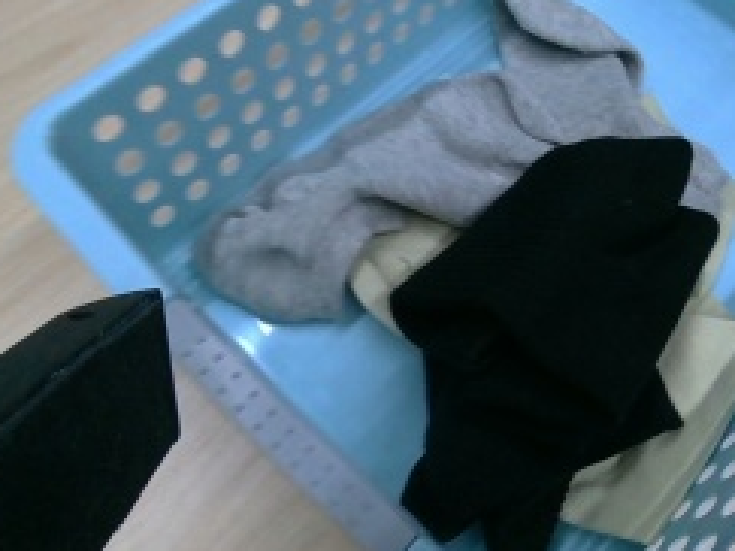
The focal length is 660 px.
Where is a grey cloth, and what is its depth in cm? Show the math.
Position in the image: (431, 155)
Edge pixels: (199, 268), (616, 34)
Span in pixels = √((616 − 199)² + (268 − 34)²) = 478 px
Real span ≈ 19.6 cm
Distance from the camera = focal length × real span / span in pixels = 660 × 19.6 / 478 = 27.1 cm
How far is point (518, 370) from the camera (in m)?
0.186
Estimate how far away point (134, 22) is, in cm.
28.6
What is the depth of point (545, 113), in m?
0.264
